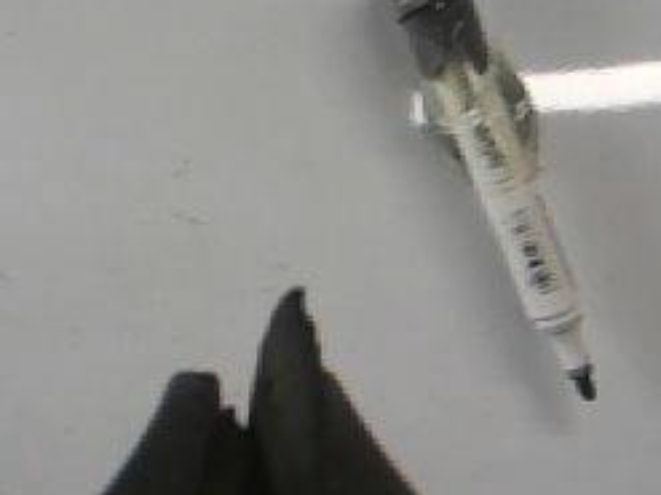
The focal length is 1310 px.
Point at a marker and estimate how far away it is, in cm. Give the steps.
Location: (480, 105)
Opposite edges: (468, 177), (539, 141)
Size in the image = √((539 − 468)² + (177 − 141)²) = 80 px
Actual size ≈ 2.3 cm
Depth = focal length × actual size / size in the image = 1310 × 2.3 / 80 = 37.7 cm
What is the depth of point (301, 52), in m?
0.376
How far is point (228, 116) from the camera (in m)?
0.377
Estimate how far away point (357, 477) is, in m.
0.098
